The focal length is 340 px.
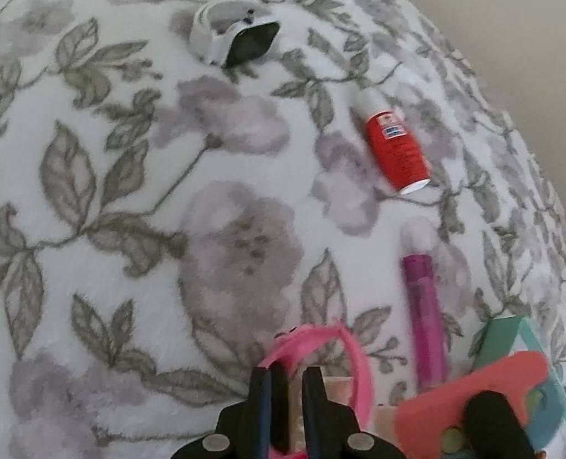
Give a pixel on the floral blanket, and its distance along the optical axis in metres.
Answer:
[62,243], 0.127 metres

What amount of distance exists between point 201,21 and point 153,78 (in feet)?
0.15

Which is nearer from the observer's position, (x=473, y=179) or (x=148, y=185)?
(x=148, y=185)

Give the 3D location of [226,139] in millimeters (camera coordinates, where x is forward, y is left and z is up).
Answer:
(175, 29, 48)

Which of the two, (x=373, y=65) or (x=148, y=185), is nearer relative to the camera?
(x=148, y=185)

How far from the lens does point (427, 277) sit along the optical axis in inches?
7.45

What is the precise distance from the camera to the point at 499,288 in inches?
9.26

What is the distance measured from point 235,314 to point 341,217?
0.265 feet

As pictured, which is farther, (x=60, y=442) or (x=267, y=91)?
(x=267, y=91)

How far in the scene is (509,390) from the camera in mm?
99

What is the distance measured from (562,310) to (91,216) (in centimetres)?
44.5

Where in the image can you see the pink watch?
(363,381)

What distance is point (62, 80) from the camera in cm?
14.8

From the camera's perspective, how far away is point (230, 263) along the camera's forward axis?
0.15 metres

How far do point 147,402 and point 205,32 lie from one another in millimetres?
192

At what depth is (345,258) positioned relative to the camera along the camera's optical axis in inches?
7.13

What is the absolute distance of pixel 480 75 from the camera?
1.161 ft

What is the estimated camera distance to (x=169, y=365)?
13.0 cm

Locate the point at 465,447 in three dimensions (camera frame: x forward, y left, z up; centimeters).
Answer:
(9.2, -6.8, -7.6)
